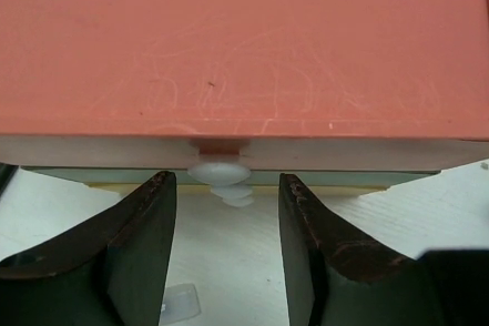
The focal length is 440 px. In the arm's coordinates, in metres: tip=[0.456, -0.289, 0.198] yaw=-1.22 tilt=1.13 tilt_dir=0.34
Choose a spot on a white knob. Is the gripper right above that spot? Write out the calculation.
White knob: at (221, 171)
Going straight down, the gripper lands at: (225, 182)
Error right in the image ≈ -0.001 m
Error up in the image ≈ 0.004 m
Image right, in the arm's axes = (cos(yaw), sin(yaw)) = (cos(-1.22), sin(-1.22)) = (0.344, -0.939)
Image up, in the arm's axes = (-sin(yaw), cos(yaw)) = (0.939, 0.344)
Move = error right * image right + error up * image up = -0.001 * (0.344, -0.939) + 0.004 * (0.939, 0.344) = (0.003, 0.002) m
New position = tip + move = (0.456, -0.289) + (0.003, 0.002) = (0.459, -0.287) m
Length of the move = sqrt(0.003^2 + 0.002^2) = 0.004 m
Lined up (within 0.02 m)? 0.004 < 0.02, so yes
